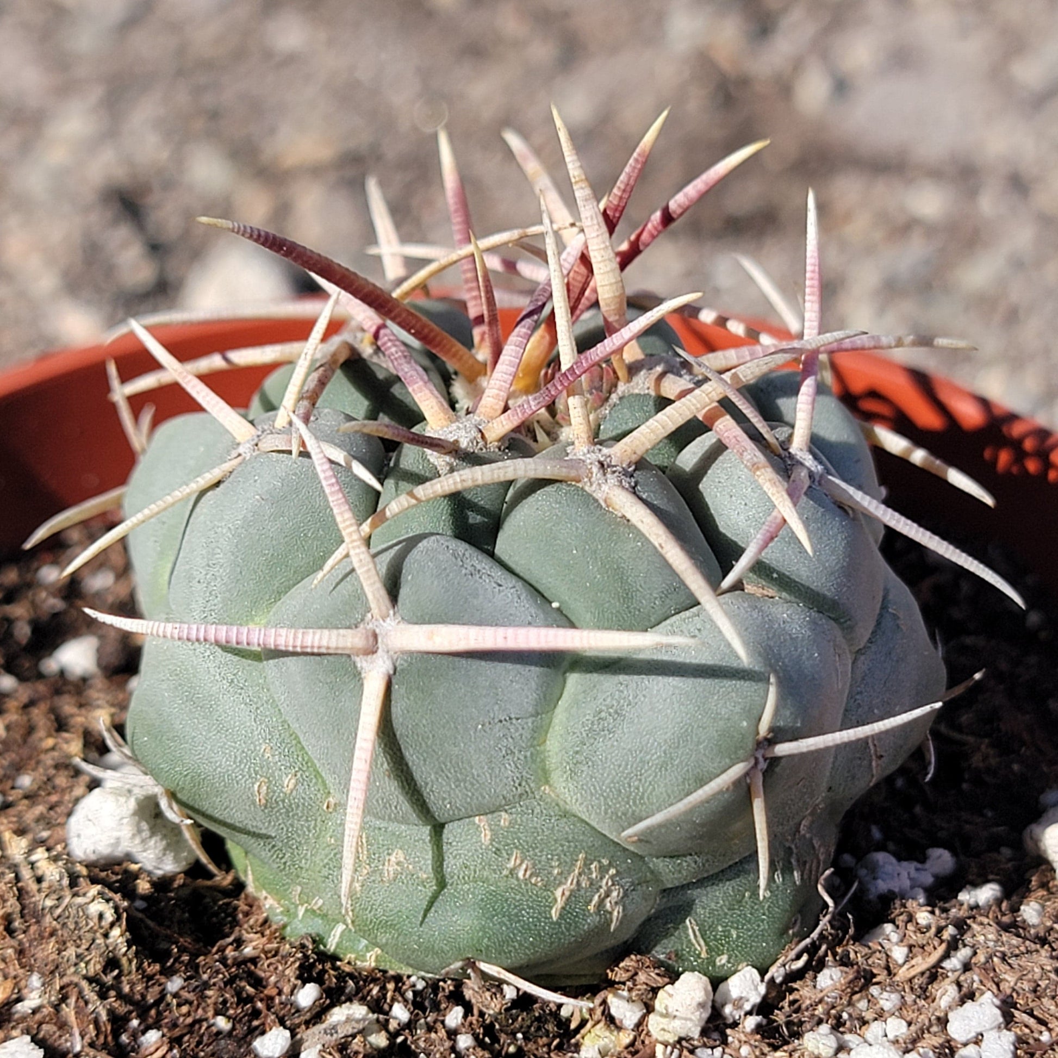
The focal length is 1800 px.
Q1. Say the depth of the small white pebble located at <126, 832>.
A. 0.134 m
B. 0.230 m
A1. A

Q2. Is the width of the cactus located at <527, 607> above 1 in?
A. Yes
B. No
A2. A

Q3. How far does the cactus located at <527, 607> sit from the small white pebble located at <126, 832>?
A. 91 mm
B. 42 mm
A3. B

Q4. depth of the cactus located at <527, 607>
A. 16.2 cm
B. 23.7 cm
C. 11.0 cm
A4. C

